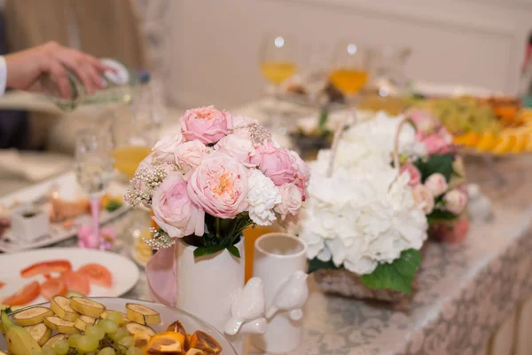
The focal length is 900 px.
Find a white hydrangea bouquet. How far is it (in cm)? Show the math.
Pixel: (365, 212)
Edges: (360, 297), (379, 113)
Size in the image = sqrt((379 - 360)^2 + (297 - 113)^2) = 185 px
Actual size: about 27.5 cm
Distance from the camera = focal length * actual size / size in the image = 900 * 27.5 / 185 = 133.8 cm
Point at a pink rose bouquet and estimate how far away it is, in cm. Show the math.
Pixel: (216, 182)
Edges: (126, 196), (307, 168)
Size in the image = sqrt((307 - 126)^2 + (196 - 168)^2) = 183 px
Actual size: about 22.7 cm
Distance from the camera = focal length * actual size / size in the image = 900 * 22.7 / 183 = 111.6 cm
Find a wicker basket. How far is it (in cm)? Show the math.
Pixel: (351, 279)
Edges: (344, 121), (362, 298)
Size in the image = sqrt((362 - 344)^2 + (298 - 121)^2) = 178 px
Actual size: about 27.6 cm
Distance from the camera = focal length * actual size / size in the image = 900 * 27.6 / 178 = 139.6 cm
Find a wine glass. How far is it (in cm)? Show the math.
Pixel: (94, 171)
Edges: (93, 129), (97, 247)
Size in the image = sqrt((97 - 93)^2 + (247 - 129)^2) = 118 px
Actual size: about 19.4 cm
Distance from the camera = focal length * actual size / size in the image = 900 * 19.4 / 118 = 148.0 cm
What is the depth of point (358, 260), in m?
1.32
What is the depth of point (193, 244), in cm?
116.0
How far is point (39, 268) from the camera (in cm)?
139.0
